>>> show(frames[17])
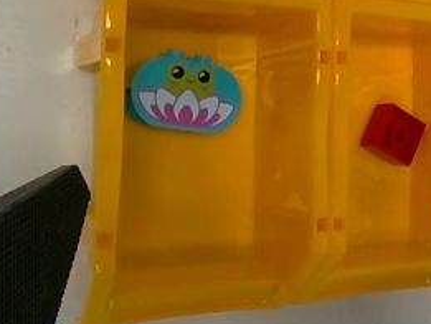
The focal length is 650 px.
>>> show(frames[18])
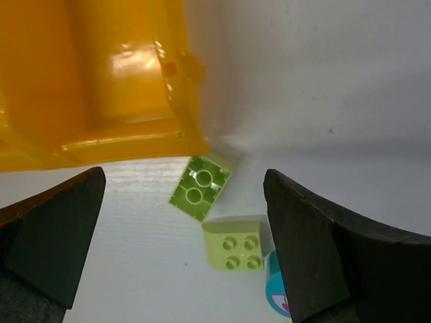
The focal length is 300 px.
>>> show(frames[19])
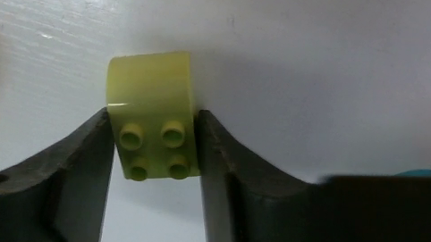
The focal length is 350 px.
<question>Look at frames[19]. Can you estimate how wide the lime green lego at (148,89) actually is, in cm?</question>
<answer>I'd estimate 3.1 cm.</answer>
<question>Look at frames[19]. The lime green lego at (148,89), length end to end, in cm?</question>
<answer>Looks like 5.0 cm.</answer>
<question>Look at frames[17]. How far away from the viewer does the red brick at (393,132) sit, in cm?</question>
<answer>I'd say 42.3 cm.</answer>
